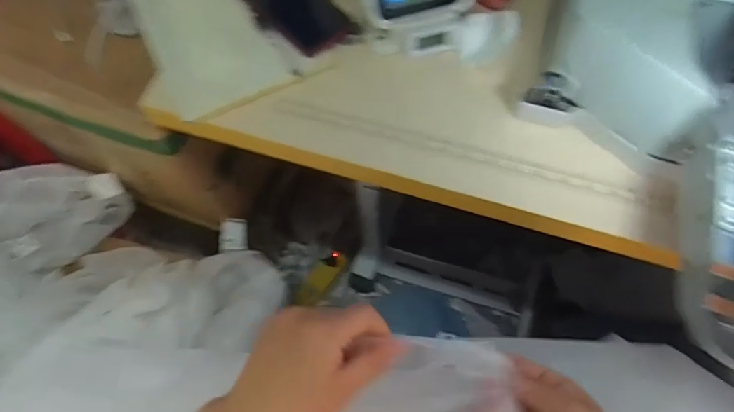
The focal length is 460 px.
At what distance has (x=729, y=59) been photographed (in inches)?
15.96

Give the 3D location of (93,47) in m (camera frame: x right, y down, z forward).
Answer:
(-0.335, -0.195, 0.561)

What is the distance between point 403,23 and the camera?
0.55 metres

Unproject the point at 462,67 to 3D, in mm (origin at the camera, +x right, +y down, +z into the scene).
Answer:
(115, -168, 555)

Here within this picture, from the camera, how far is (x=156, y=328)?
69.9 cm

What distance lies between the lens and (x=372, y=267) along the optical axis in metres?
1.08

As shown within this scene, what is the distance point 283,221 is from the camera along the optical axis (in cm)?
117.8

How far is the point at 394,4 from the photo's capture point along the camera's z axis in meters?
0.53

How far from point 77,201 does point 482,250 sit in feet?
3.10

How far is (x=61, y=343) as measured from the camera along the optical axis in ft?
2.29

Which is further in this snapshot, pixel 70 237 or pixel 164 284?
pixel 70 237

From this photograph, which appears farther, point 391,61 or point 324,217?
point 324,217

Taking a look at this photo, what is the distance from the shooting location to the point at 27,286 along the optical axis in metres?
0.77

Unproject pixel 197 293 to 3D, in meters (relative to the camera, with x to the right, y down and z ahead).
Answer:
(-0.269, 0.139, 0.725)

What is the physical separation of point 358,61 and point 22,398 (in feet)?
2.29

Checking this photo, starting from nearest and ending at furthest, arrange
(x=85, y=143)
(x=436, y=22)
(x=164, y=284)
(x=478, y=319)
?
(x=436, y=22) → (x=164, y=284) → (x=85, y=143) → (x=478, y=319)

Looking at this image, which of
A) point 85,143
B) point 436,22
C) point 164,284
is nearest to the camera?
point 436,22

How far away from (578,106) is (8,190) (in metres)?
0.89

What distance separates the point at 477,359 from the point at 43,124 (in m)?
0.81

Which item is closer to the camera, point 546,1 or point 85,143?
point 546,1

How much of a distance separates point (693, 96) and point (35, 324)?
3.134 ft

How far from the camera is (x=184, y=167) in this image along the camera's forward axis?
0.75m

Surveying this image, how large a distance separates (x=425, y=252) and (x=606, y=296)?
20.30 inches
